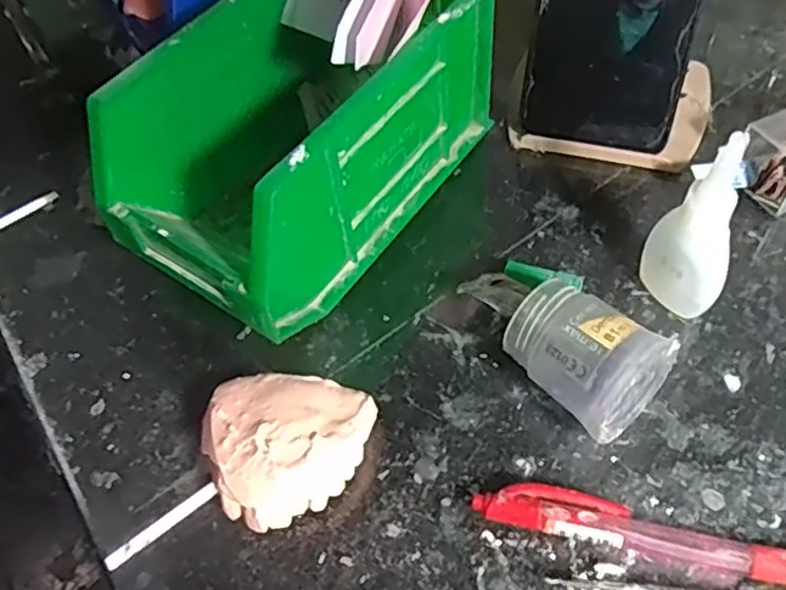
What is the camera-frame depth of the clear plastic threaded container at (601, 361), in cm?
25.8
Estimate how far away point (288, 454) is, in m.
0.24
